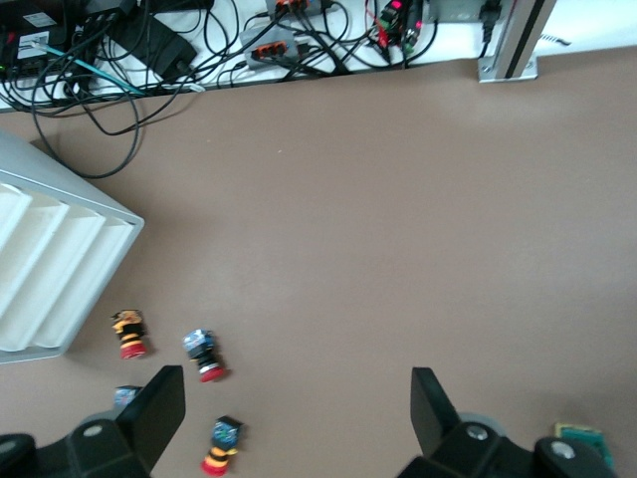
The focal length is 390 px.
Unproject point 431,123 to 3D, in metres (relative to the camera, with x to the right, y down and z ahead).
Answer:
(0.170, -0.185, 0.597)

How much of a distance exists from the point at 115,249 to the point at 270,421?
39.2 centimetres

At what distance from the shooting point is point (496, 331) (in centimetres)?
53.0

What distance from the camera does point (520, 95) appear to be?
0.57 metres

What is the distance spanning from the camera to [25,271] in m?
0.54

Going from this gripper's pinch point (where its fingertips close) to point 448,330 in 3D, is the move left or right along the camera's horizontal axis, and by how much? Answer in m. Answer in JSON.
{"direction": "right", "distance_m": 0.189}

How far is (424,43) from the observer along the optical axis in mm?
621

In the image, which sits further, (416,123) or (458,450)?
(416,123)

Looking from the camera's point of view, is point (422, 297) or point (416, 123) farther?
point (416, 123)

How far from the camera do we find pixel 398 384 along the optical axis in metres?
0.55

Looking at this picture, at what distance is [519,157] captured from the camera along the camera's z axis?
560mm

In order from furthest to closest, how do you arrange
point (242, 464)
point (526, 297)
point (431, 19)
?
point (431, 19), point (242, 464), point (526, 297)

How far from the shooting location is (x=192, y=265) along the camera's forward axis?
65.2 centimetres

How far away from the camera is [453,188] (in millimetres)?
574

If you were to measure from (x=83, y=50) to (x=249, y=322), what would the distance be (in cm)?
64.2

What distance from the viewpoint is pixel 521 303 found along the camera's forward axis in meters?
0.53

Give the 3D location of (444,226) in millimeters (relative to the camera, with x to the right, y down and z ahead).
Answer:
(181, -25, 568)

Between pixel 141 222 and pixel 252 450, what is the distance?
1.385 feet

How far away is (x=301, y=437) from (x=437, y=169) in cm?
44.8

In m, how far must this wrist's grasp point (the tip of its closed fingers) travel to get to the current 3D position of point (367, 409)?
0.43

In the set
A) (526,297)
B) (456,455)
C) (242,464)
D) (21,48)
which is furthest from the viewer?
(21,48)

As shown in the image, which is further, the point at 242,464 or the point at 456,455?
the point at 242,464

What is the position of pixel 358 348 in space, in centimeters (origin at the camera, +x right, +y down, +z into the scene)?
(5.5, 15.4, 56.7)

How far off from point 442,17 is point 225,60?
1.250 feet

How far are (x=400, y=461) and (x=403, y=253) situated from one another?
0.953 ft

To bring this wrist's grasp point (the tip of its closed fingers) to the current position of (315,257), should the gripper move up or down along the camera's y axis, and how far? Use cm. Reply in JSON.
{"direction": "up", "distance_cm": 4.0}

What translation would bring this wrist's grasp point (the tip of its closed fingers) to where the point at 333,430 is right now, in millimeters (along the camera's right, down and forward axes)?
(28, 209, 392)
